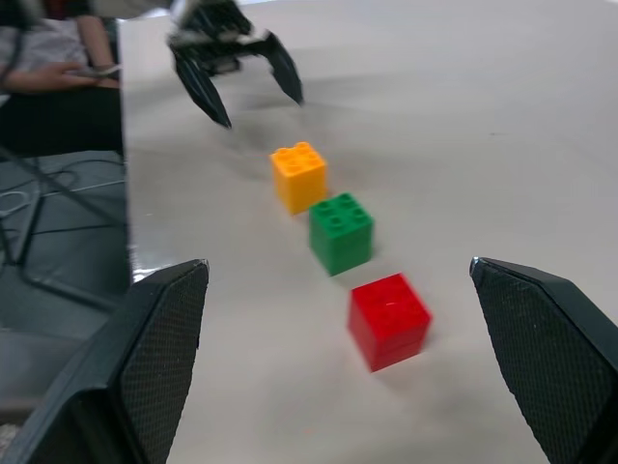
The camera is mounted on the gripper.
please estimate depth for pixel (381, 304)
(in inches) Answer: 7.4 inches
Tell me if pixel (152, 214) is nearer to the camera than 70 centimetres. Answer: Yes
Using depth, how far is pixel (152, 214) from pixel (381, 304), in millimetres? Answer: 193 millimetres
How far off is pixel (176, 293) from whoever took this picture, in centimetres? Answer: 7.7 centimetres
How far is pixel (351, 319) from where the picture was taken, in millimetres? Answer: 205 millimetres
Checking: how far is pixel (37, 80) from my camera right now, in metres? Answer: 0.943 metres
